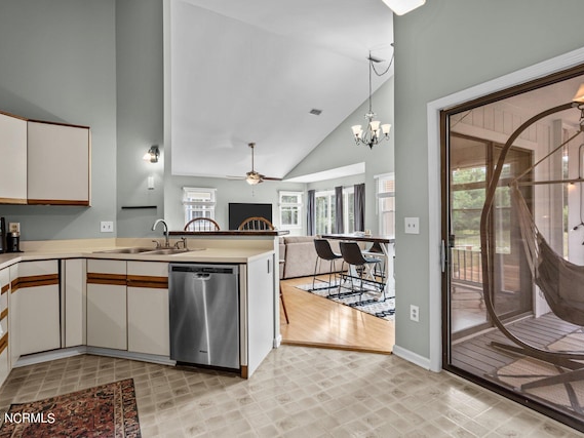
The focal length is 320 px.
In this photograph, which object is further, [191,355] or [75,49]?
[75,49]

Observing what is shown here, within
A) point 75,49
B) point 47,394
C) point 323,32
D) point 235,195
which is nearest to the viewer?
point 47,394

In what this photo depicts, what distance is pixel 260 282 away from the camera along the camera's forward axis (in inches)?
100

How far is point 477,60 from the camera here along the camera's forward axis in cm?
211

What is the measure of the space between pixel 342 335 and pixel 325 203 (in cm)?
722

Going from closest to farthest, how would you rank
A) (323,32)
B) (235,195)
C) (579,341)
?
(579,341) → (323,32) → (235,195)

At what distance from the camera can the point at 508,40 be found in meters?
1.94

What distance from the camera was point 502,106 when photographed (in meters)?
2.05

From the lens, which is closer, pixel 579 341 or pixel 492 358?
pixel 579 341

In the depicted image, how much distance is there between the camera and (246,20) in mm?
4167

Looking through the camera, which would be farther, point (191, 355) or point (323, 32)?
point (323, 32)

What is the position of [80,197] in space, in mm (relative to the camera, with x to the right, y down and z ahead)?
(-2022, -206, 3034)

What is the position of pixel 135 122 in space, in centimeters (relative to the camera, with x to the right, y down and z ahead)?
(-163, -101, 332)

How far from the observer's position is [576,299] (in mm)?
1742

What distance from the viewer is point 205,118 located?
641 cm

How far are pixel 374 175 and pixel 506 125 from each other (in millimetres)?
5178

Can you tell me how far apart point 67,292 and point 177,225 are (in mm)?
6538

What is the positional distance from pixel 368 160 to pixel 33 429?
683 centimetres

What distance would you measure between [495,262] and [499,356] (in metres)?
0.62

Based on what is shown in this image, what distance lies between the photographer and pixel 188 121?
21.0ft

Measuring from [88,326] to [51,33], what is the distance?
281cm

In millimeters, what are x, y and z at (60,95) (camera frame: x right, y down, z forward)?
(-2276, -1208, 3112)

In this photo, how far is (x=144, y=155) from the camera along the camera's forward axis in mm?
3269
